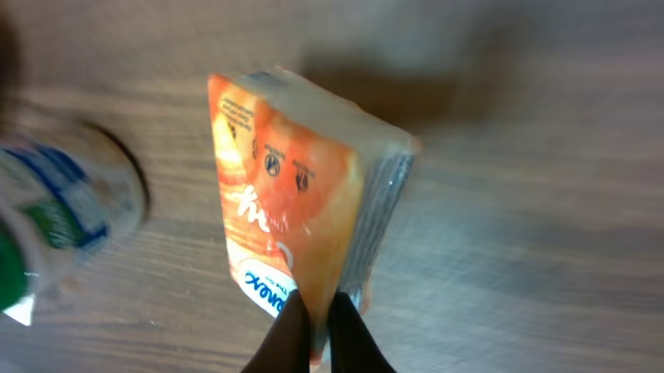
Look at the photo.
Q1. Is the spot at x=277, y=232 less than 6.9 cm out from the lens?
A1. No

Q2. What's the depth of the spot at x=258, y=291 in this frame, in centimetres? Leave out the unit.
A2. 10.6

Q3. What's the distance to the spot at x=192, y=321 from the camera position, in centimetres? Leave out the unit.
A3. 21.7

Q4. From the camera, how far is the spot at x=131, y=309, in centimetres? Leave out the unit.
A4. 23.6

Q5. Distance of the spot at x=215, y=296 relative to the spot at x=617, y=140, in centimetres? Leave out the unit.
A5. 20.0

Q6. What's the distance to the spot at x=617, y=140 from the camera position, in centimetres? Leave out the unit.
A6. 10.3

